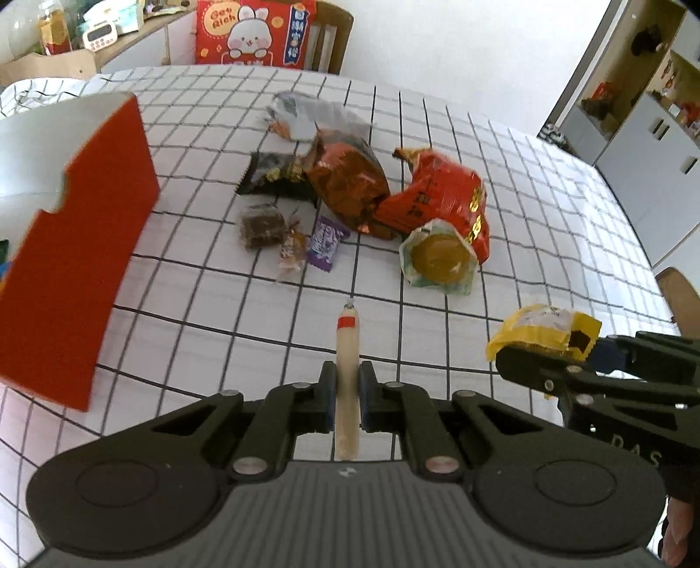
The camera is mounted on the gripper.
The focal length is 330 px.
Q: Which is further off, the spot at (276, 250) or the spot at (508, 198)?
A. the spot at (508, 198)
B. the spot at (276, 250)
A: A
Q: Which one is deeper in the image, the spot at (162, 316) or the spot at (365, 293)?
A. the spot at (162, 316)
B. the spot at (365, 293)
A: B
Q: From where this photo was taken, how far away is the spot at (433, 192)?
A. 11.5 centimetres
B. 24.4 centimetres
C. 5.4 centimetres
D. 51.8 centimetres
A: B
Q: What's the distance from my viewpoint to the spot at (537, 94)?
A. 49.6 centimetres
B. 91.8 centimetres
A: B
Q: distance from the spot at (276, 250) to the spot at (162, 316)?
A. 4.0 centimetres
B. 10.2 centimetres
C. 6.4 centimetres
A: B
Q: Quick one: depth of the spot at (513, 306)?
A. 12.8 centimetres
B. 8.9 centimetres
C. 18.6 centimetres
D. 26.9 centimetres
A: D
